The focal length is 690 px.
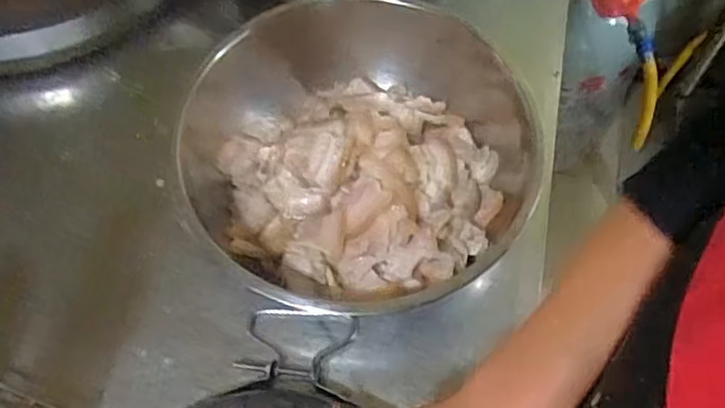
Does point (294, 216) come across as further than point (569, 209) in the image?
No

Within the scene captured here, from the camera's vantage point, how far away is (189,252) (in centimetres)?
58.9

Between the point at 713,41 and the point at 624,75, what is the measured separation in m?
0.34

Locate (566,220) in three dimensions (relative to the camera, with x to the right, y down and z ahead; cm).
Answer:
(44.2, 3.7, 147.5)

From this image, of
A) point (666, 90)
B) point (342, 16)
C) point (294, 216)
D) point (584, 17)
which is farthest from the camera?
point (666, 90)

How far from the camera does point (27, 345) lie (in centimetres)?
57.1

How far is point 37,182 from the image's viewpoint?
65.2 centimetres

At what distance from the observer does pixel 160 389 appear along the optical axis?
1.807ft

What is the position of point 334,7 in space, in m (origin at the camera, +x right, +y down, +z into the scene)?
(-0.025, -0.174, 0.606)

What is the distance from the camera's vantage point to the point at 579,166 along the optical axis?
1406mm

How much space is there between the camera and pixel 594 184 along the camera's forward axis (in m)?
1.44

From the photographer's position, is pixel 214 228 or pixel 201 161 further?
pixel 201 161

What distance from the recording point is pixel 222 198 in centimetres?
59.4

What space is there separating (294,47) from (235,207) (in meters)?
0.17

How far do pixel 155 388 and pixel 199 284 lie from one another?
89 mm

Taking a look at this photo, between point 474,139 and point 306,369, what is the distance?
0.814ft

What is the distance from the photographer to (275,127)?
2.037 feet

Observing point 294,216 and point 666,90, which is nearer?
point 294,216

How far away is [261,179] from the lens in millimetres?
566

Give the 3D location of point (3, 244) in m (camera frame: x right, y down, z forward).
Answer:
(-0.320, 0.036, 0.620)

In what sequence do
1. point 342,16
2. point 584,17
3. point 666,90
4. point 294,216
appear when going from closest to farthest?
point 294,216 < point 342,16 < point 584,17 < point 666,90

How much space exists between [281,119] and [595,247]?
1.132 ft

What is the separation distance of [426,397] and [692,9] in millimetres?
1042
